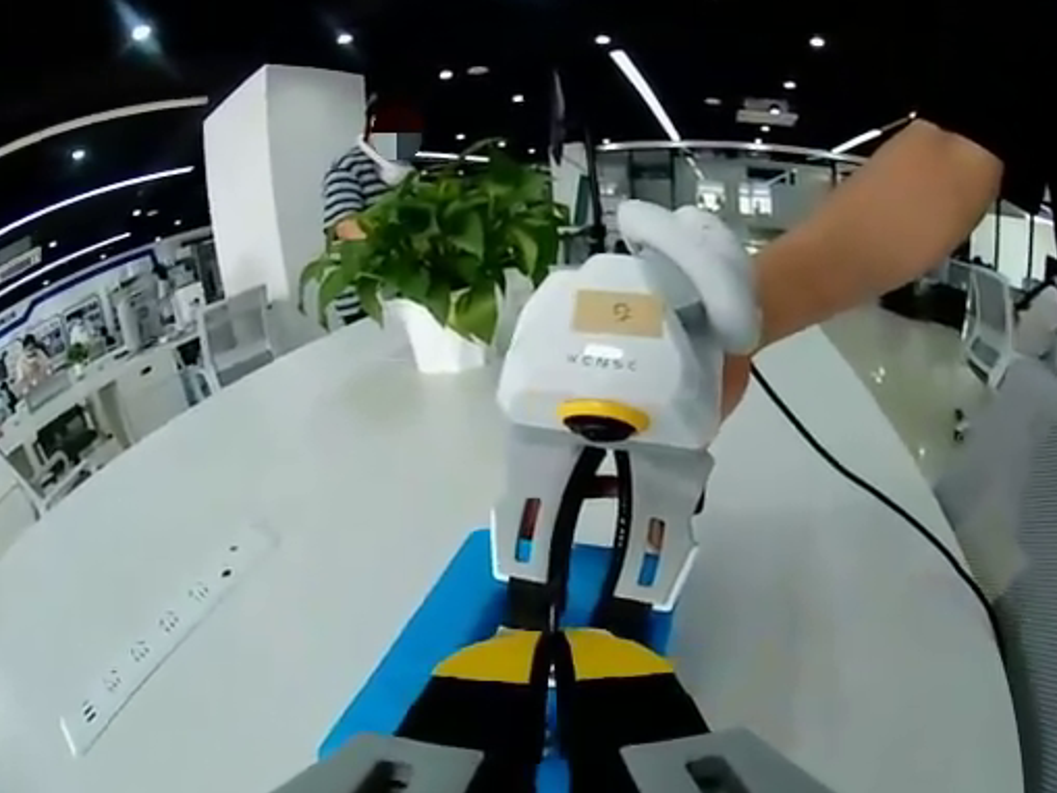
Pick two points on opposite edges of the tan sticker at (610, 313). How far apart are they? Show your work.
Real size ≈ 2.5 cm
Opposite edges: (574, 311), (663, 316)
Size in the image = sqrt((663 - 574)^2 + (316 - 311)^2) = 89 px
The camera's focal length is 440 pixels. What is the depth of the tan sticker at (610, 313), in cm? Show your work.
Depth = focal length * real size / size in the image = 440 * 2.5 / 89 = 12.4 cm
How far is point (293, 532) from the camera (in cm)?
34.1
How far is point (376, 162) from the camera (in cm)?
120.0
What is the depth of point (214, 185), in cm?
226.8
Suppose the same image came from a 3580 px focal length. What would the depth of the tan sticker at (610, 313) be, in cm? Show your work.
Depth = focal length * real size / size in the image = 3580 * 2.5 / 89 = 100.6 cm
